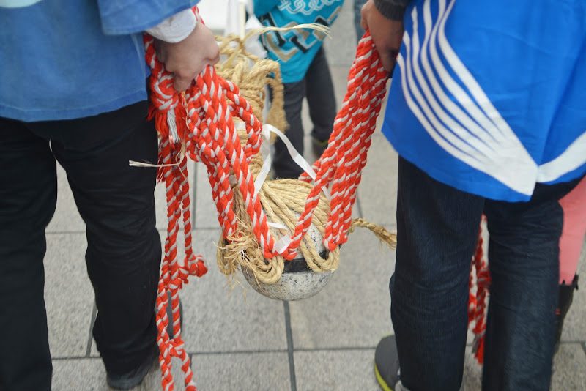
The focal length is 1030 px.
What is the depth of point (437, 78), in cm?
187.2
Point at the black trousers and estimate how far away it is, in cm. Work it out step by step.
Location: (317, 113)
Edges: (283, 176), (323, 47)
Span in pixels = sqrt((323 - 283)^2 + (176 - 47)^2) = 135 px
Real span ≈ 40.8 cm
Depth = focal length * real span / span in pixels = 1030 * 40.8 / 135 = 311.3 cm
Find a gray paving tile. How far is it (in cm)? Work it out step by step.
Location: (67, 295)
Edges: (65, 235), (69, 355)
Span in pixels = sqrt((69 - 65)^2 + (355 - 235)^2) = 120 px
Real span ≈ 32.2 cm
Depth = focal length * real span / span in pixels = 1030 * 32.2 / 120 = 276.4 cm
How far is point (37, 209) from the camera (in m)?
2.132
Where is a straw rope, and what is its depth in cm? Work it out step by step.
Location: (273, 192)
Edges: (238, 38), (280, 277)
Span in pixels = sqrt((280 - 238)^2 + (277 - 38)^2) = 243 px
Real span ≈ 53.2 cm
Depth = focal length * real span / span in pixels = 1030 * 53.2 / 243 = 225.5 cm
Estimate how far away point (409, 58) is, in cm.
192.8
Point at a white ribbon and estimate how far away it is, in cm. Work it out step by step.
Location: (266, 170)
Edges: (272, 126), (286, 249)
Span in pixels = sqrt((286 - 272)^2 + (249 - 126)^2) = 124 px
Real span ≈ 27.3 cm
Depth = focal length * real span / span in pixels = 1030 * 27.3 / 124 = 226.8 cm
